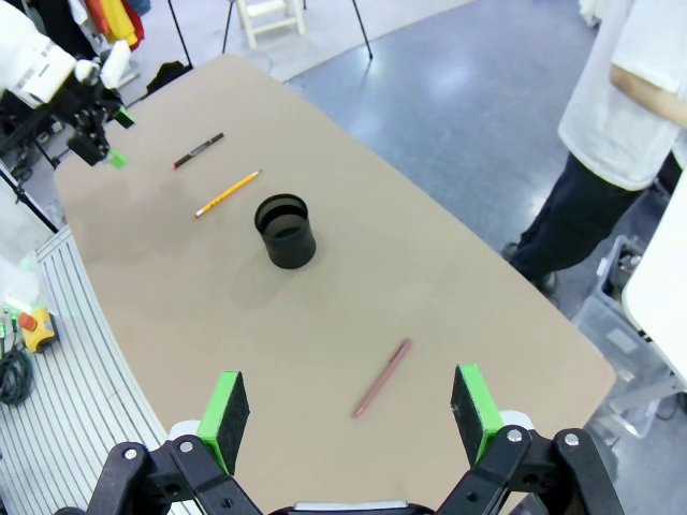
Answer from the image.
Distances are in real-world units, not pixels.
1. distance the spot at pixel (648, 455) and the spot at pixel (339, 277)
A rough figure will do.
167 centimeters
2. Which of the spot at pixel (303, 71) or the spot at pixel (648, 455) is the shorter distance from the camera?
the spot at pixel (648, 455)
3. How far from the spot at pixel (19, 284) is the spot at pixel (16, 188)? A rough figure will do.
43 centimeters
